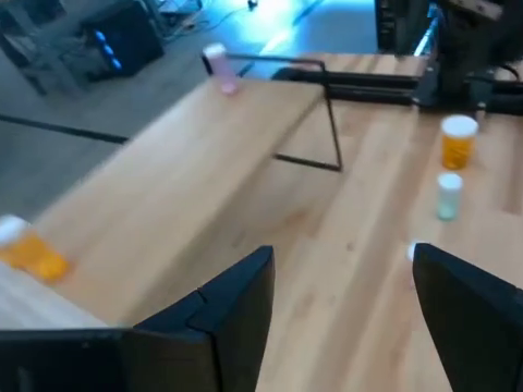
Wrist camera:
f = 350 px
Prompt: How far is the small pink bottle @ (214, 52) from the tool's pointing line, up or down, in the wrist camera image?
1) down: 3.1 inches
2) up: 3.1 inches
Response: 2) up: 3.1 inches

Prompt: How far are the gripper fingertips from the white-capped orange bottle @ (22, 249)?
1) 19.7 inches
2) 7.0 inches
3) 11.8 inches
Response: 3) 11.8 inches

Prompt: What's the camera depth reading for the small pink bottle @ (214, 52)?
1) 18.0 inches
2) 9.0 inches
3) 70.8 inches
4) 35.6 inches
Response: 1) 18.0 inches

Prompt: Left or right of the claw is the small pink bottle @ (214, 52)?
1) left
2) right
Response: 1) left

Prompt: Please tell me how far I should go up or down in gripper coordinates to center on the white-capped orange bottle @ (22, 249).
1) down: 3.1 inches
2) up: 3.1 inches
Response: 1) down: 3.1 inches

